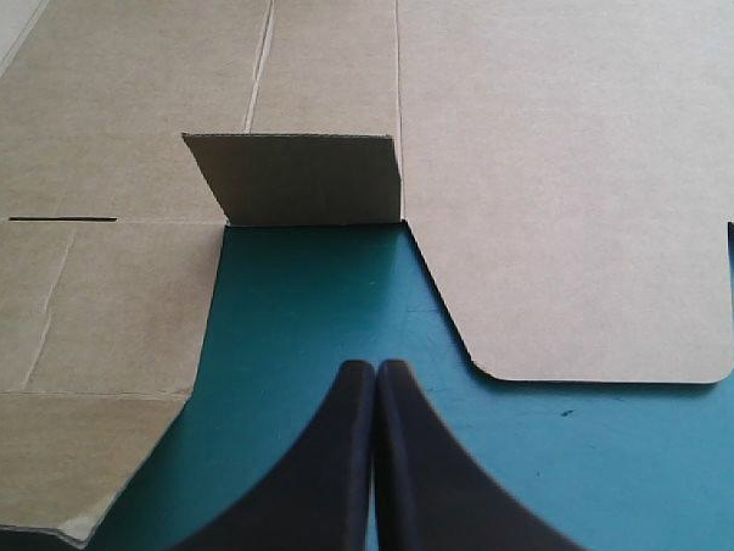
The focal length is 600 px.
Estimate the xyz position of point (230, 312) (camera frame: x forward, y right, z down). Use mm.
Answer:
(294, -66, 18)

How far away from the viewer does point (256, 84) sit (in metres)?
0.395

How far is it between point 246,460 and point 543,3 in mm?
405

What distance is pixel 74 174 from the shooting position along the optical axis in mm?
344

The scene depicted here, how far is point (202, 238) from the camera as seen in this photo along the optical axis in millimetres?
320

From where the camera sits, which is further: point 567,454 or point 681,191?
point 681,191

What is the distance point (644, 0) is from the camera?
47.4 cm

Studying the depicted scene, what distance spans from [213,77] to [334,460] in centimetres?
36.5

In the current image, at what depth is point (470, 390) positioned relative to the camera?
275mm

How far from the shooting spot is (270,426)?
263 mm

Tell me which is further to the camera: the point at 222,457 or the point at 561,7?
the point at 561,7

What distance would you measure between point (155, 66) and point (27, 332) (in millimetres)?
205

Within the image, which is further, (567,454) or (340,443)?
(567,454)

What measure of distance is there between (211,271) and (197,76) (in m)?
0.163

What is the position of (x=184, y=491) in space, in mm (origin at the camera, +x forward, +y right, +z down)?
(247, -73, 86)

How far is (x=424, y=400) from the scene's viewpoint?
0.102 meters

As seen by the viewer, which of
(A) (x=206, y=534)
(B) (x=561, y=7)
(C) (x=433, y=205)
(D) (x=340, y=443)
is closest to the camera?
(A) (x=206, y=534)

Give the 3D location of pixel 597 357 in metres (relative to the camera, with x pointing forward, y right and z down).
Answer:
(0.286, 0.108, 0.038)

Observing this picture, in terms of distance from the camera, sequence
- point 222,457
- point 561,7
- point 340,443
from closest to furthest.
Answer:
point 340,443, point 222,457, point 561,7

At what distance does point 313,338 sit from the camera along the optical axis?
0.288 m

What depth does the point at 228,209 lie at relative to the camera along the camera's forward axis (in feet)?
1.020

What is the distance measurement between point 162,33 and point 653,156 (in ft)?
1.120

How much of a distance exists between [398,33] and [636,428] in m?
0.311
